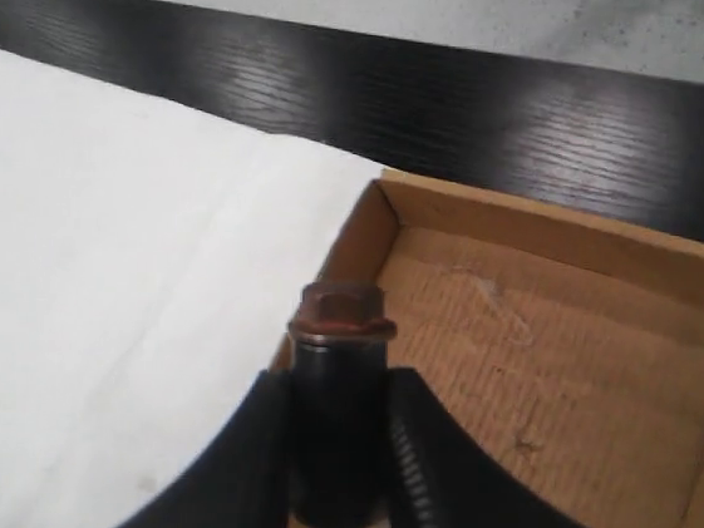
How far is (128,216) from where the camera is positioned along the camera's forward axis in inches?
15.15

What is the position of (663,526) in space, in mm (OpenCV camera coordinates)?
(106, 89, 218)

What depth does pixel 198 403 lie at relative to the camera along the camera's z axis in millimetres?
314

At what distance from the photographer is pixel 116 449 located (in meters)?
0.323

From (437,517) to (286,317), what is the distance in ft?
0.790

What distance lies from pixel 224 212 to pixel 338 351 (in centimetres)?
26.3

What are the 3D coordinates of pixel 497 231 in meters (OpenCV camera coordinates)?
(0.062, -0.014, 0.266)

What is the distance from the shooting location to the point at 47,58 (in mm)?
494

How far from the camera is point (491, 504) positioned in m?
0.075

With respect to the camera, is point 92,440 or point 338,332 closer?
point 338,332

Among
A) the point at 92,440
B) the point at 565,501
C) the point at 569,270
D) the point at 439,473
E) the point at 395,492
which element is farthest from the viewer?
the point at 92,440

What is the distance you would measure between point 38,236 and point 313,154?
20.5cm

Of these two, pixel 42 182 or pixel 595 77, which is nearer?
pixel 595 77

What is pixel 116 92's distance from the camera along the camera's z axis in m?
0.438

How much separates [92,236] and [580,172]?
0.953 ft

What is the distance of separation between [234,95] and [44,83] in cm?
19.1

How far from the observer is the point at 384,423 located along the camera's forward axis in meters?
0.110

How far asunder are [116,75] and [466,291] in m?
0.319

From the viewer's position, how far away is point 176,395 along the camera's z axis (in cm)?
32.1

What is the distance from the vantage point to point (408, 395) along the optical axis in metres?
0.105

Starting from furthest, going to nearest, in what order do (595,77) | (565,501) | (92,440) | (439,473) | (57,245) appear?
1. (57,245)
2. (92,440)
3. (595,77)
4. (565,501)
5. (439,473)

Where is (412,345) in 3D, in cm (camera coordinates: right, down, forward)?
(2.7, 3.6, 27.9)
